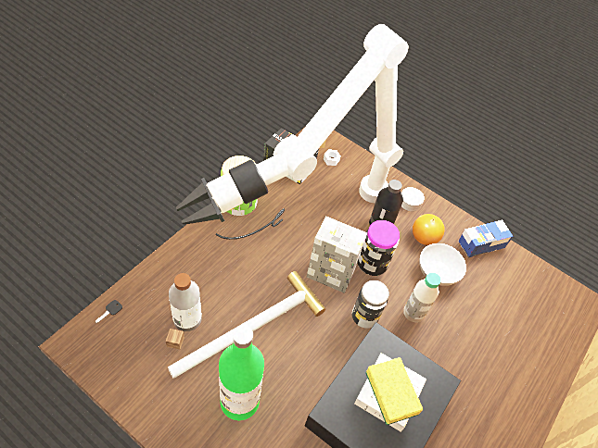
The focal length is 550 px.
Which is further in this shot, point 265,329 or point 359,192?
point 359,192

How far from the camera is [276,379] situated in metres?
1.116

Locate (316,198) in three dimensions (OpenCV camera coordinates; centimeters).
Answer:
(4.5, -6.5, 140.0)

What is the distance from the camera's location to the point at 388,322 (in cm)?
121.5

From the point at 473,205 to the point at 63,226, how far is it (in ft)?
5.473

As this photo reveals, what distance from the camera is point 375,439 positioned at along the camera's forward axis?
39.46 inches

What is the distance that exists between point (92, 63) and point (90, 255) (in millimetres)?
1107

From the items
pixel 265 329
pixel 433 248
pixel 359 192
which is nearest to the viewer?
pixel 265 329

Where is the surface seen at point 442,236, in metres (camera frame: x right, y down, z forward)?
(0.344, 0.030, 1.317)

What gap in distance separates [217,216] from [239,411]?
36.3cm

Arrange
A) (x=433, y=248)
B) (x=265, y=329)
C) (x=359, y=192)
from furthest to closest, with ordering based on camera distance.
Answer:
(x=359, y=192) > (x=433, y=248) > (x=265, y=329)

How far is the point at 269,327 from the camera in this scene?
1.181 m

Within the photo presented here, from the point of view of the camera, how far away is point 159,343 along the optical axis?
113.6 centimetres

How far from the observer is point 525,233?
7.579ft

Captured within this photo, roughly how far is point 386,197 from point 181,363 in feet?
1.876

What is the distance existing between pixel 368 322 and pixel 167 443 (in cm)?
45.8

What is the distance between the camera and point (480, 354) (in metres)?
1.192

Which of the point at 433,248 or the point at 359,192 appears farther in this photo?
the point at 359,192

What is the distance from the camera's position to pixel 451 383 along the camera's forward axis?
1.078 m

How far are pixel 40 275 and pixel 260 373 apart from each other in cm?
135.6

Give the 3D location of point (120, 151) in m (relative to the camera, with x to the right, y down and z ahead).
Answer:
(-0.756, -0.310, 2.353)

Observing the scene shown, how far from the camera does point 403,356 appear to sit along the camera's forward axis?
1.101 m
